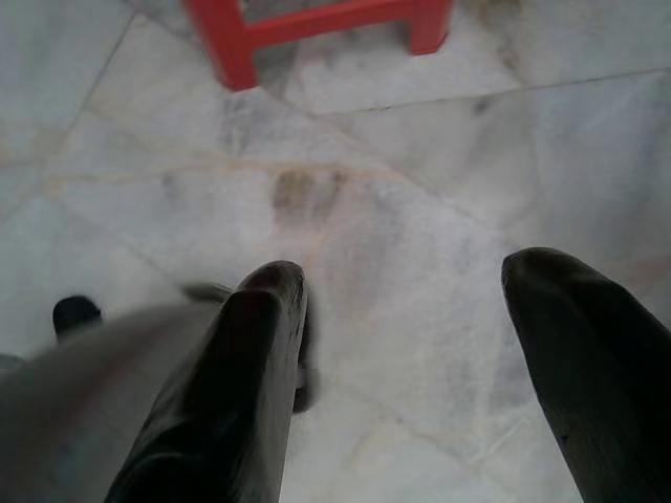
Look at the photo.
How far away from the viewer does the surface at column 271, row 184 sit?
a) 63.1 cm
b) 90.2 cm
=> a
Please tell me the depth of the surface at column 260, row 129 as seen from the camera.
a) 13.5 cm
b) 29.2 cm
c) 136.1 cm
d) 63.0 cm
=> d
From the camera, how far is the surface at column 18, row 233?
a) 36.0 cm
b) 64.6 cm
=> b
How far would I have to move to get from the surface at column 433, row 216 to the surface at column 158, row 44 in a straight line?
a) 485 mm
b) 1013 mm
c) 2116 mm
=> a
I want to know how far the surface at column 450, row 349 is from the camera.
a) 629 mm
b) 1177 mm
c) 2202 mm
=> a
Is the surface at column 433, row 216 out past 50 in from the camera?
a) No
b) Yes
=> a
